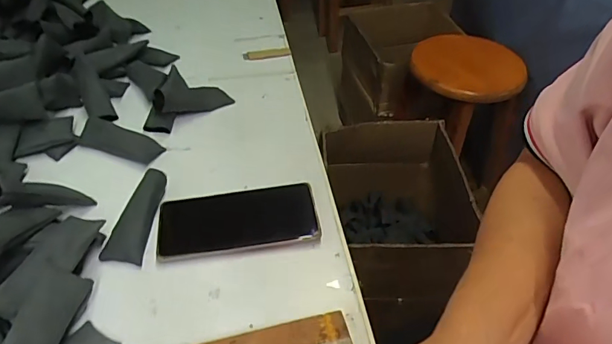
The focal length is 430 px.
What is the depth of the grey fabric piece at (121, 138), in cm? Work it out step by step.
Edges: (83, 129), (161, 153)
True size ~ 10.1 cm
Size in pixels = sqrt((161 - 83)**2 + (153 - 129)**2) = 82 px
Distance from the camera = focal length * true size / size in pixels = 430 * 10.1 / 82 = 53.0 cm
